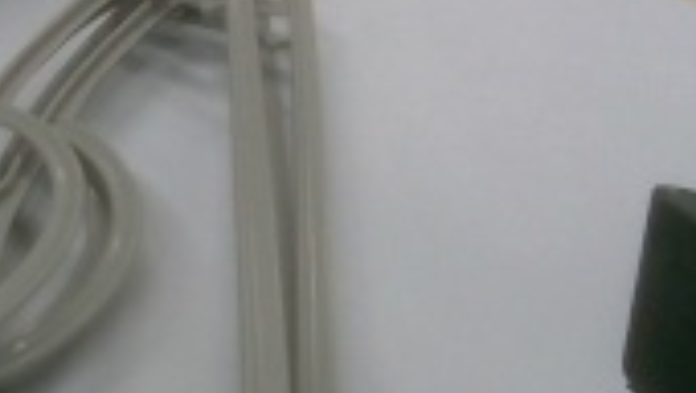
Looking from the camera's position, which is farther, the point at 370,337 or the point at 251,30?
the point at 251,30

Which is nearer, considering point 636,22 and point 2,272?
point 2,272

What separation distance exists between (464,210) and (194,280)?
0.100 meters

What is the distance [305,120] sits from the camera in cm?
33.0

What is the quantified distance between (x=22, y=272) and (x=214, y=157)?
97 mm

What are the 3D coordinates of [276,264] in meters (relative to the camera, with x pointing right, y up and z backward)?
(-0.023, -0.021, -0.277)

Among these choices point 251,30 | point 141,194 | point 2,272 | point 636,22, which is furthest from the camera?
point 636,22

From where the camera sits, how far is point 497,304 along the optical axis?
0.287 m

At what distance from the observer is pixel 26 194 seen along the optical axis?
29.5 cm

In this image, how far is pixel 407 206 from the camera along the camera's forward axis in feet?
1.053

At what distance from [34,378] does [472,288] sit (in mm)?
138

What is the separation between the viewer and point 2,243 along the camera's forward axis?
0.910ft

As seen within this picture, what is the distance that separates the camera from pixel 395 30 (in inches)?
16.48

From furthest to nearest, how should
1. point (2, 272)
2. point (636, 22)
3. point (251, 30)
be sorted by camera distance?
point (636, 22)
point (251, 30)
point (2, 272)

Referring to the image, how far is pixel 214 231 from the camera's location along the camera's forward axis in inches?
11.84

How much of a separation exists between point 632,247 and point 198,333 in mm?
149

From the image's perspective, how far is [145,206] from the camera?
0.307 m

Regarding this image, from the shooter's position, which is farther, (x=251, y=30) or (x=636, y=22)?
(x=636, y=22)

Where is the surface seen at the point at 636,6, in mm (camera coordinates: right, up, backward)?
(138, 93, -453)

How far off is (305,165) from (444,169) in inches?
2.24

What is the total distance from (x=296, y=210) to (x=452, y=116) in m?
0.096

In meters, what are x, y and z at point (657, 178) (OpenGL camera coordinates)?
(0.111, 0.007, -0.346)

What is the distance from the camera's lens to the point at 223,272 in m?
0.286
